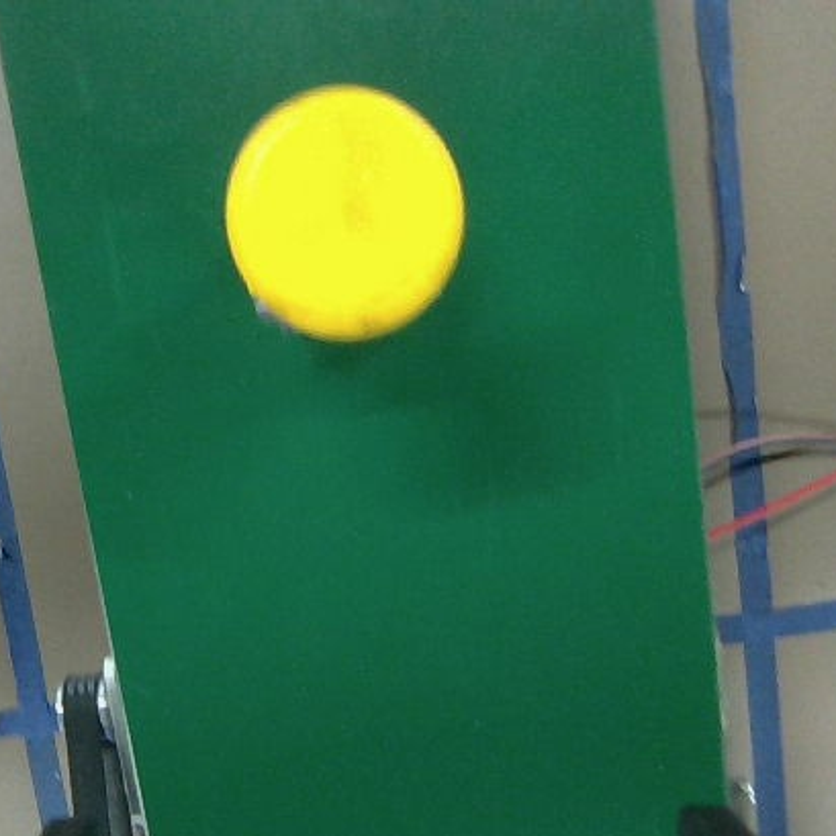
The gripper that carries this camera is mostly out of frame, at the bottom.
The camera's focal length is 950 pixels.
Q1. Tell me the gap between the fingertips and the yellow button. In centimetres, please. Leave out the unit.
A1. 12.0

